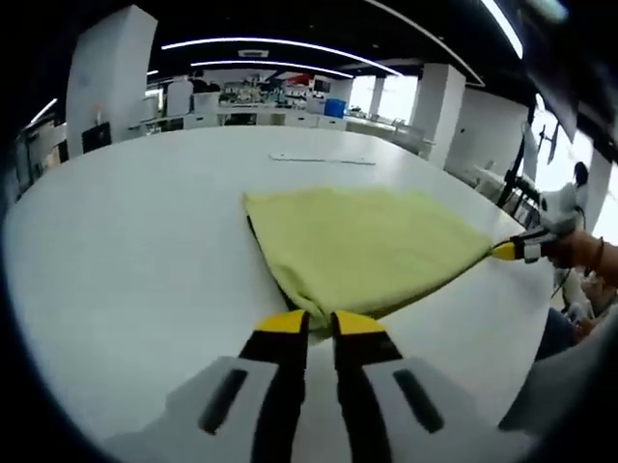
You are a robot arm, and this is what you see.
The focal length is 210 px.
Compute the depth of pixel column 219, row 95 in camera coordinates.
Around 177.8cm.
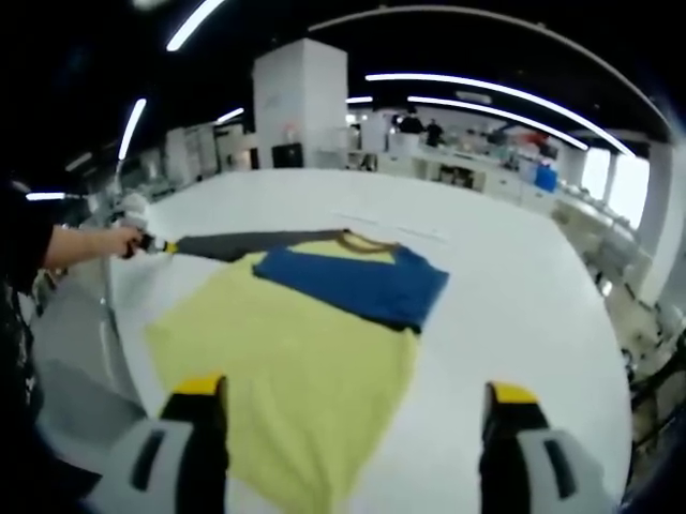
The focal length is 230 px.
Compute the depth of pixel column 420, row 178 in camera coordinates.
Around 253.9cm.
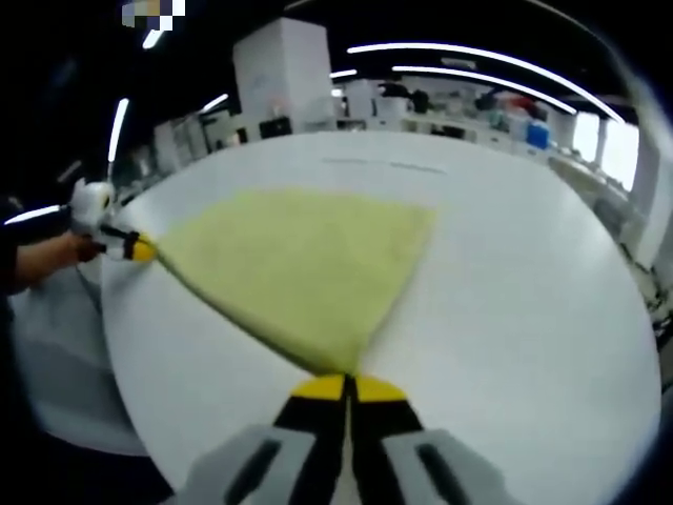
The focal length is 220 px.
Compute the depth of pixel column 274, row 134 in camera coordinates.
Around 224.9cm.
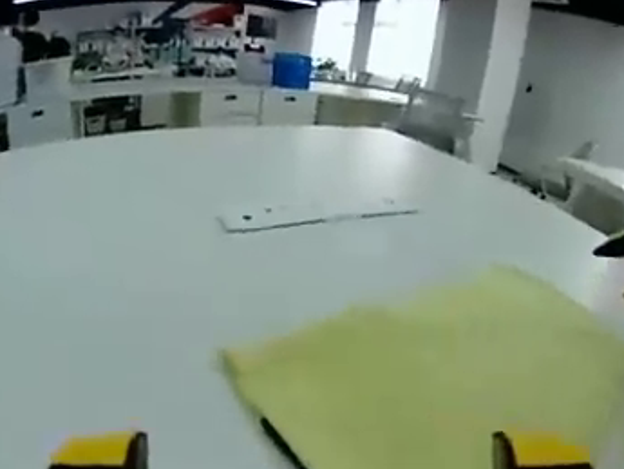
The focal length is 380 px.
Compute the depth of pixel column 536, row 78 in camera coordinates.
Around 423.2cm.
